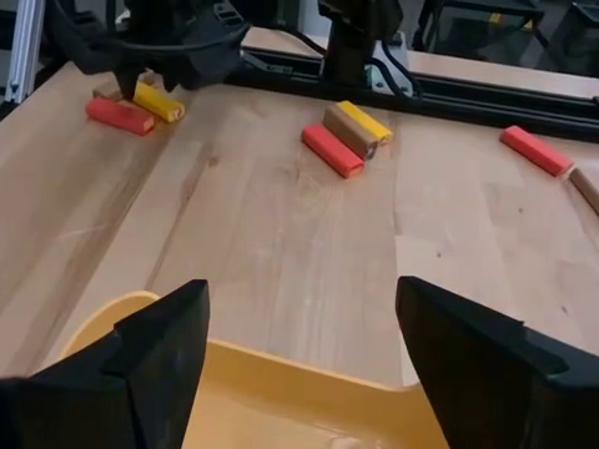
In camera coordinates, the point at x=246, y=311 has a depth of 29 cm.
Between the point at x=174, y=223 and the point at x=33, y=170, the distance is 15 cm.
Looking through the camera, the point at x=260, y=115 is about 47 cm away.
